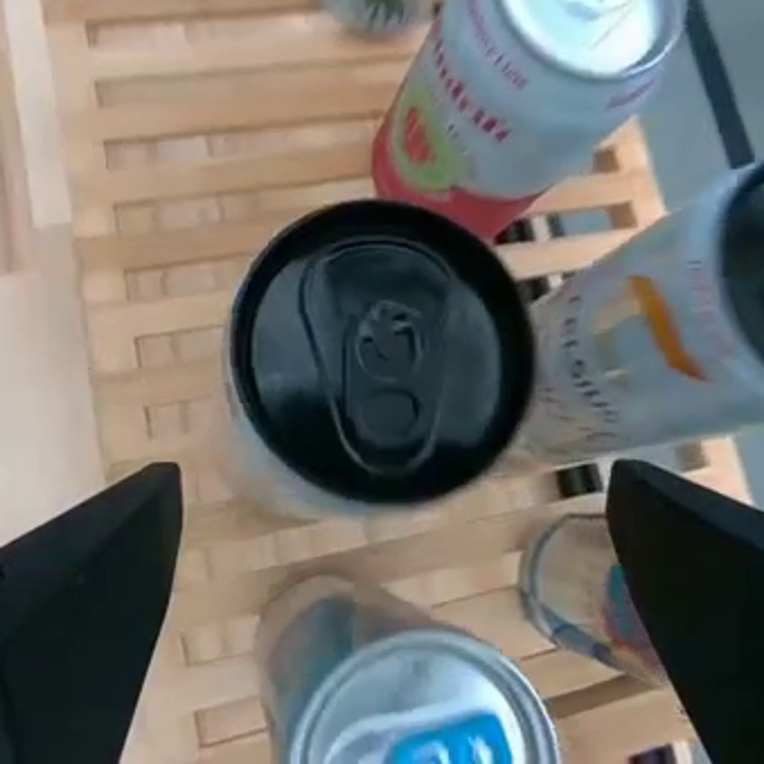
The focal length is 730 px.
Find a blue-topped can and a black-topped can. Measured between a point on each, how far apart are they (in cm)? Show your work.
Blue-topped can: at (397, 708), depth ≈ 13.5 cm
Black-topped can: at (384, 382), depth ≈ 12.3 cm
Gap in the image plane ≈ 6.1 cm
Depth gap = 13.5 - 12.3 = 1.2 cm
Straight-line distance = sqrt(gap in the image plane^2 + depth gap^2) = sqrt(6.1^2 + 1.2^2) = 6.2 cm
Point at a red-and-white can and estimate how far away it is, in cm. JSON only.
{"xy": [542, 50], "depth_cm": 18.7}
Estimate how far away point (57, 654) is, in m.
0.07
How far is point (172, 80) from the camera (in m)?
0.30
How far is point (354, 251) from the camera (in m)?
0.13
